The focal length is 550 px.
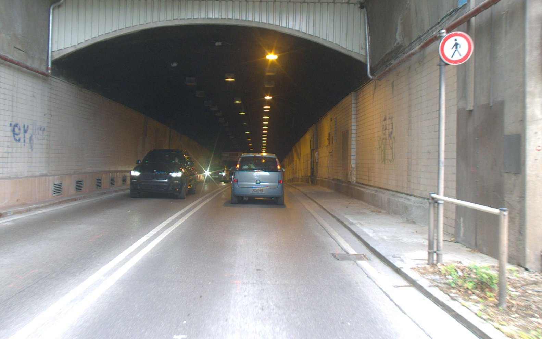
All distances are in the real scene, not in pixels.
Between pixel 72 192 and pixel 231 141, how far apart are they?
163 ft

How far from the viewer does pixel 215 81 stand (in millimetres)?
29079

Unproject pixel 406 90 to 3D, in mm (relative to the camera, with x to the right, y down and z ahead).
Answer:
(3259, -1808, 13325)

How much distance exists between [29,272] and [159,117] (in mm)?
28184

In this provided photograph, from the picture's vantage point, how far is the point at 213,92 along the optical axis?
108 ft

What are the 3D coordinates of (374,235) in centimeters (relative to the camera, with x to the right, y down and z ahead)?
(190, 114, 1022)

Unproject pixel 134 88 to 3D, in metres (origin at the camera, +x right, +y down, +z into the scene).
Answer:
(-6.23, -3.53, 25.05)

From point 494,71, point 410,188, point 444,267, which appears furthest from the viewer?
point 410,188

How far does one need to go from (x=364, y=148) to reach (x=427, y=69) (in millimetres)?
7368

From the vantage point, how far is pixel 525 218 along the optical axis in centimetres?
739

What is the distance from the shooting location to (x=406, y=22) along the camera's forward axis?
1317 centimetres

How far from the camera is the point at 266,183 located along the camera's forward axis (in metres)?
16.6

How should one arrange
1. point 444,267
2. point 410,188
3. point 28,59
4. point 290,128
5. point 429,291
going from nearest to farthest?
point 429,291, point 444,267, point 410,188, point 28,59, point 290,128

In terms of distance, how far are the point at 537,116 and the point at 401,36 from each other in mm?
6796

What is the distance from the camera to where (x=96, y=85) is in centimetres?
2134

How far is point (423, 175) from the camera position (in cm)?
1196

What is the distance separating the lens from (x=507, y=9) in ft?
25.9

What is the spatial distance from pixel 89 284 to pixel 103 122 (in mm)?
17286

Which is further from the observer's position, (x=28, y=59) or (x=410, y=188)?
(x=28, y=59)

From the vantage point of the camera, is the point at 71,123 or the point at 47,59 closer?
the point at 47,59

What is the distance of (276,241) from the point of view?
9.96 m

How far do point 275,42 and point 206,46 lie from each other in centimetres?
320

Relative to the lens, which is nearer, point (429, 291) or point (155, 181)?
point (429, 291)
